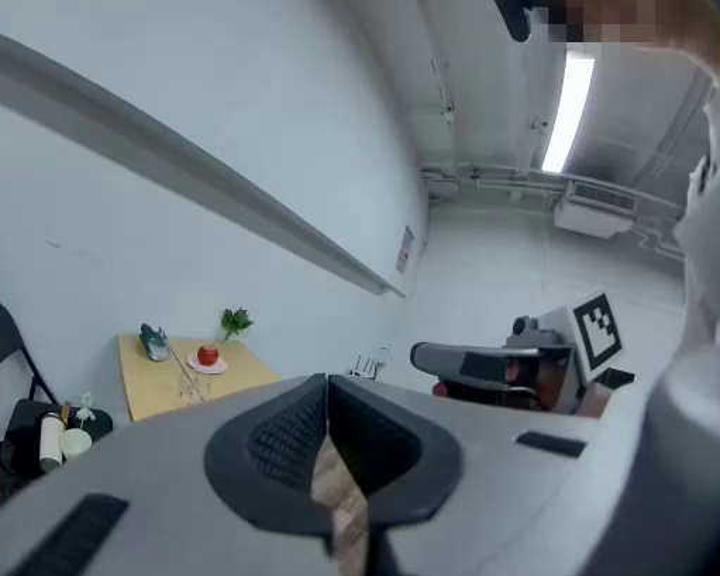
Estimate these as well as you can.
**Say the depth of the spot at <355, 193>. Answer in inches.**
57 in.

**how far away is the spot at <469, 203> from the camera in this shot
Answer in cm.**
311 cm.

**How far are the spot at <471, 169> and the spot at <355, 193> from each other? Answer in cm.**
177 cm.

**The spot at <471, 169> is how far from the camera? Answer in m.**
2.25 m.

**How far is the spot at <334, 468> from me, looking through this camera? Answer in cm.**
136 cm.

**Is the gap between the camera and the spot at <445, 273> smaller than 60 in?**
No.

